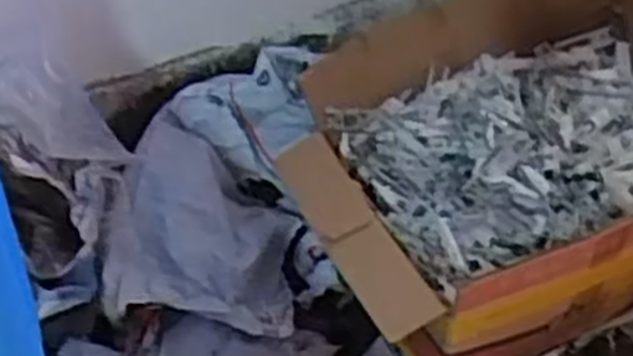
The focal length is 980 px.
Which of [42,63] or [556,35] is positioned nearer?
[42,63]

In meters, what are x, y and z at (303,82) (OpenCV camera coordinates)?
(-0.014, -0.105, 1.084)

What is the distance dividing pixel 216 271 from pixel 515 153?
1.116 ft

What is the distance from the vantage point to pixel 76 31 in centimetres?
112.0

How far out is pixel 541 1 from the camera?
1.15 meters

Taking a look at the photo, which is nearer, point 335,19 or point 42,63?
point 42,63

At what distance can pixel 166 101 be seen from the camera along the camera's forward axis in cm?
107.2

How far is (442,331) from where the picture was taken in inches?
36.98

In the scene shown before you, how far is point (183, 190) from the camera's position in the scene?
105.5 cm

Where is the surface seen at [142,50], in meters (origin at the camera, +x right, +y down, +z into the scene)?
(-0.206, -0.151, 1.182)

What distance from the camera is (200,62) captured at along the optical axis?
1109 millimetres

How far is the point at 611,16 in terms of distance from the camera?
1.16 metres

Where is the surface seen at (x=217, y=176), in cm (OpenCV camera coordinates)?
(-10.7, -0.1, 108.3)

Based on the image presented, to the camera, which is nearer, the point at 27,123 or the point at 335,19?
the point at 27,123

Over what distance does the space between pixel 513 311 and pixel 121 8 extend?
0.54 meters

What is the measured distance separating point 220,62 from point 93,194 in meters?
0.22

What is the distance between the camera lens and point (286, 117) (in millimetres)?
1098

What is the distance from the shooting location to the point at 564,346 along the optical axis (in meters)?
1.07

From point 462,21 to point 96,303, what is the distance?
0.50 meters

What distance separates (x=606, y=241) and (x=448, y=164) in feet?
0.65

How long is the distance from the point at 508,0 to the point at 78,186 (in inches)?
20.83
